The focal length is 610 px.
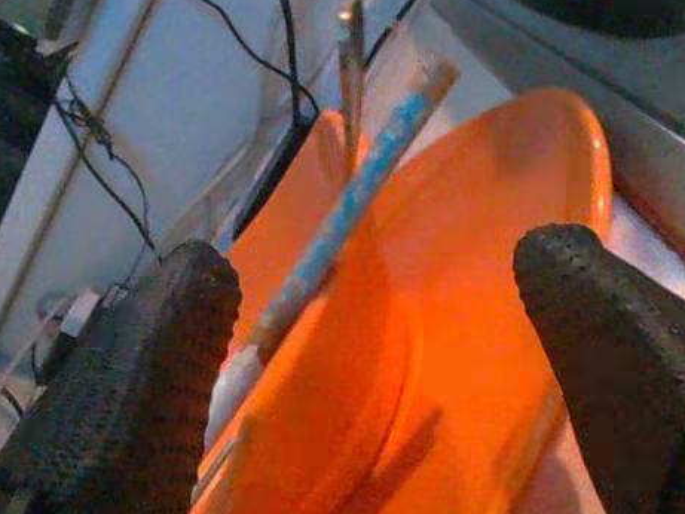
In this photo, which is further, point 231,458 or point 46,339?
point 46,339

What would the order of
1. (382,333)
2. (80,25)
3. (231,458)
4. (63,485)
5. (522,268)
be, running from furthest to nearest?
(80,25), (382,333), (231,458), (522,268), (63,485)

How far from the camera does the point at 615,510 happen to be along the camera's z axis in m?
0.076

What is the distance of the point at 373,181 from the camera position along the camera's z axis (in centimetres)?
14.1

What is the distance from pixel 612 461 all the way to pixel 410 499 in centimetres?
9.8

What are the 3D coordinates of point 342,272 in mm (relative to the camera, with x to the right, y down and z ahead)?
(0, 4, 156)

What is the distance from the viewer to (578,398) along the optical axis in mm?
86

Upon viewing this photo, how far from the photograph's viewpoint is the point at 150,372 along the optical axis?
0.231 ft

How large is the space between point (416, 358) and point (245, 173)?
41.6cm

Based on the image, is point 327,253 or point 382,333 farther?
point 382,333

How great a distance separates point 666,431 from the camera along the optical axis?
0.066 meters

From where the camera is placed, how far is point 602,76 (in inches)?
7.58

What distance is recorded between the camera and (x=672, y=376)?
0.066 m

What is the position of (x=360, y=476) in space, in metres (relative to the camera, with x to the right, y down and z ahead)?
(0.005, 0.066, 0.184)

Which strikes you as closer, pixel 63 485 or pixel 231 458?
pixel 63 485

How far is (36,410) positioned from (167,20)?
19.57 inches

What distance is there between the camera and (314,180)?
0.864 feet

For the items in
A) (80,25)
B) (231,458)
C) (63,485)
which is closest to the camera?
(63,485)

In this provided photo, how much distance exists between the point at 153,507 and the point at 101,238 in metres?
0.604

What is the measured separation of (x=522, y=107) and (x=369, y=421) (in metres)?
0.117

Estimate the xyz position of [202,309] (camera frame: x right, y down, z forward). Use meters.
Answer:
(-0.021, 0.008, 0.091)

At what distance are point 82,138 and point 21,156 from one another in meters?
0.132

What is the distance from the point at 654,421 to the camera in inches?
2.66
